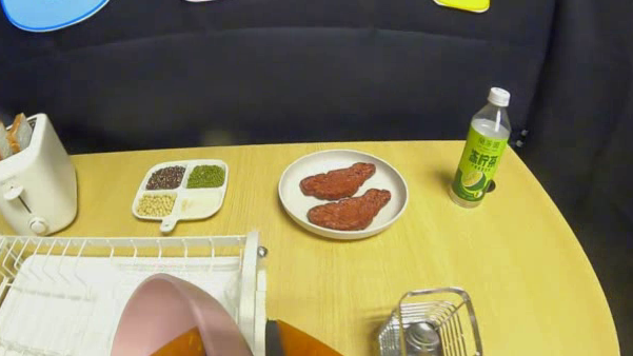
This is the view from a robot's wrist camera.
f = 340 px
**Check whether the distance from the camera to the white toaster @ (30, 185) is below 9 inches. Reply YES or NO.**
NO

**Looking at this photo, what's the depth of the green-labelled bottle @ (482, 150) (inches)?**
about 18.0 inches

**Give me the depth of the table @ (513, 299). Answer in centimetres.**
about 38.4 centimetres

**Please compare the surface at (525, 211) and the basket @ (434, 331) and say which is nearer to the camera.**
the basket @ (434, 331)

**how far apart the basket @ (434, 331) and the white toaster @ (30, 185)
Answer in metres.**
about 0.570 metres

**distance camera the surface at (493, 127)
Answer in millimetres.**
about 437 millimetres

